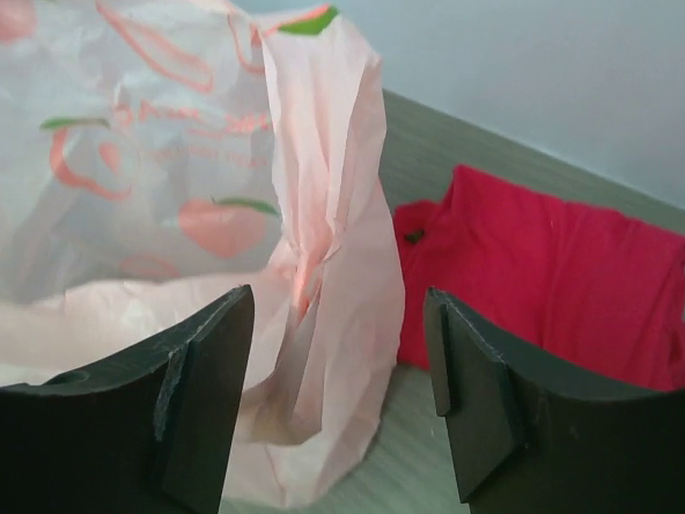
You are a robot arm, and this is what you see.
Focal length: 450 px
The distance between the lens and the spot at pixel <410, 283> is 378 millimeters.
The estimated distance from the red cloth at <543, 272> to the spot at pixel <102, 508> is 333 millimeters.
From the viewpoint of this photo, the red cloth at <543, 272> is 342 millimeters away.
